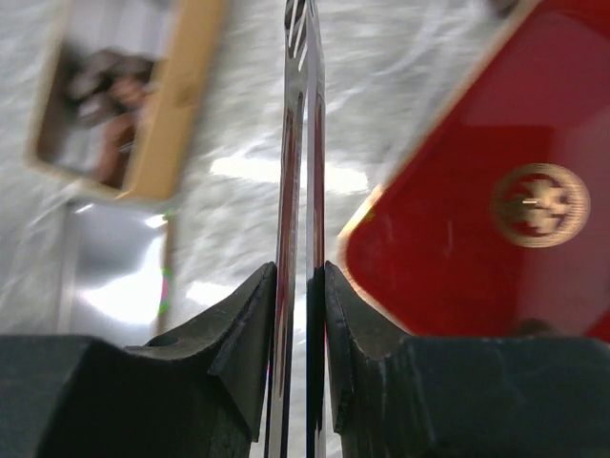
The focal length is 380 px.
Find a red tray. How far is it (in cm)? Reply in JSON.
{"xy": [483, 236], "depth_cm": 25.5}
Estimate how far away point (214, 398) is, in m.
0.065
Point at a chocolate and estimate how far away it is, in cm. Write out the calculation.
Position in the image: (96, 107)
Edges: (88, 97), (101, 121)
Apparent size = √((101 − 88)² + (121 − 97)²) = 27 px
Physical size ≈ 2.3 cm
Distance from the camera = focal length × physical size / apparent size = 380 × 2.3 / 27 = 32.4 cm
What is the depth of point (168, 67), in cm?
27.9
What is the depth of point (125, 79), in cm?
32.3
